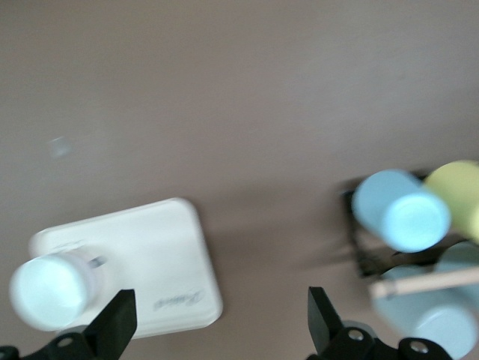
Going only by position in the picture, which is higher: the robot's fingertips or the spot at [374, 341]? In the picture, the robot's fingertips appear higher than the spot at [374, 341].
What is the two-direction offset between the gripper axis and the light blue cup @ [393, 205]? Aligning the claw with the light blue cup @ [393, 205] in the gripper frame takes 154 millimetres right and 31 millimetres up.
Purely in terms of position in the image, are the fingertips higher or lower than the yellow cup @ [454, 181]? The fingertips are lower in the image.
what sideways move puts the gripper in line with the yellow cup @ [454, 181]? Should be 233 millimetres right.
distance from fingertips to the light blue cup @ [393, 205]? Distance is 193 millimetres.
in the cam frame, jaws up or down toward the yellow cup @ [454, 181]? Go up to aim at the yellow cup @ [454, 181].
